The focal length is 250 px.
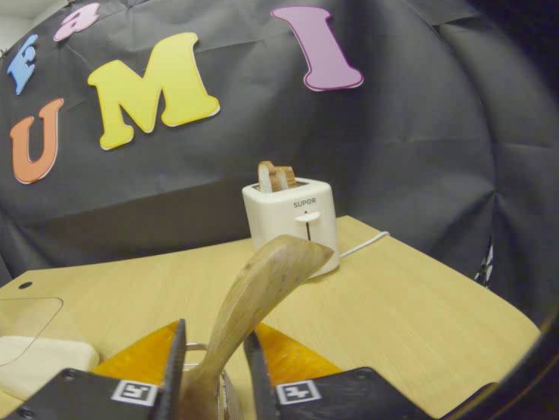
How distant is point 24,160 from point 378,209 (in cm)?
114.0

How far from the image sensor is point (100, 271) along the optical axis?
0.51 meters

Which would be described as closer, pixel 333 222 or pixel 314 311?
pixel 314 311

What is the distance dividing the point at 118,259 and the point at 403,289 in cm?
73.2

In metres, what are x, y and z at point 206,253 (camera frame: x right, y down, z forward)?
(-0.175, 0.118, 0.581)

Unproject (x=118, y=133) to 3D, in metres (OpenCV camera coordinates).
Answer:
(-0.400, -0.243, 0.523)

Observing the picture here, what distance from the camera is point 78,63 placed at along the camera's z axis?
0.44 metres

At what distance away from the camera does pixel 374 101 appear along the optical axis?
55.4 centimetres

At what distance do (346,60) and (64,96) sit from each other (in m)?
0.81

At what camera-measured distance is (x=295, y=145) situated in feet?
1.93

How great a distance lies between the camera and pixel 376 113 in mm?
568

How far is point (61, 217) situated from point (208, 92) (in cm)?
61.2

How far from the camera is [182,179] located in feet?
1.88

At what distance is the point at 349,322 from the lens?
0.925 ft

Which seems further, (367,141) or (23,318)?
(367,141)

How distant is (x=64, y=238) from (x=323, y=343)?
2.661ft

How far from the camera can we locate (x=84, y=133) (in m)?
0.51

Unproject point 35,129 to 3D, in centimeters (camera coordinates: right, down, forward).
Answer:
(-74.7, -34.2, 47.1)

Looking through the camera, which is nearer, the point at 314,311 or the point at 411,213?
the point at 314,311

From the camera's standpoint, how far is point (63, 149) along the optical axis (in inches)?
19.95

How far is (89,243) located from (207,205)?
41.1 cm
